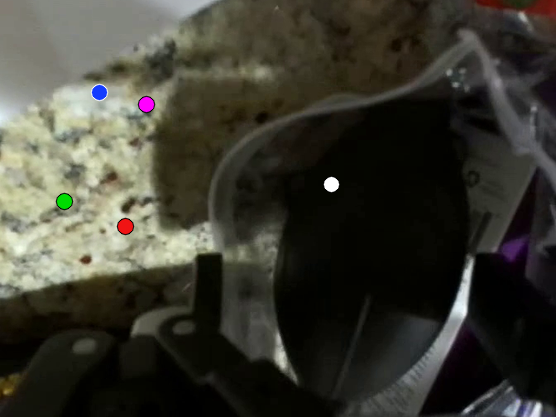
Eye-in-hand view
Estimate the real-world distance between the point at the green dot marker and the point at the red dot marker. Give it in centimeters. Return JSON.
{"answer_cm": 2}
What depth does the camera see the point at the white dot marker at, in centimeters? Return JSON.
{"answer_cm": 17}
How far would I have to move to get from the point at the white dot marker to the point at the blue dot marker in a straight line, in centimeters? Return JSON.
{"answer_cm": 7}
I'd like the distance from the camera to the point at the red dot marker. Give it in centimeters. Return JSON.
{"answer_cm": 17}
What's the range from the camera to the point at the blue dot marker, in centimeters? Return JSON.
{"answer_cm": 16}
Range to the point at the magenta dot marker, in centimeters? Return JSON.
{"answer_cm": 16}
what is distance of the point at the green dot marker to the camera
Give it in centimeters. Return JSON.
{"answer_cm": 16}
